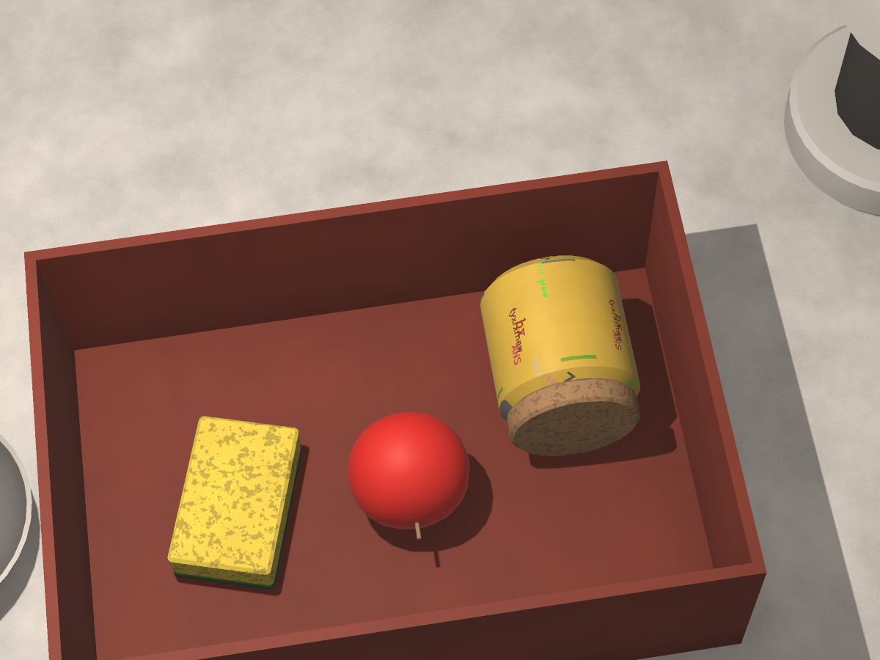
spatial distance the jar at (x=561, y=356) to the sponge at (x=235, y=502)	21.1 centimetres.
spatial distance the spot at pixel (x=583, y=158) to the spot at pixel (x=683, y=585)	36.3 centimetres.
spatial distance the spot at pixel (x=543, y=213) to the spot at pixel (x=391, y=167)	16.0 centimetres.
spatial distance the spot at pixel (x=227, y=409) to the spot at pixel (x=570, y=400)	22.7 centimetres.
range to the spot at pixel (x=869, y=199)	125.3 centimetres.
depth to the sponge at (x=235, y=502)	115.6 centimetres.
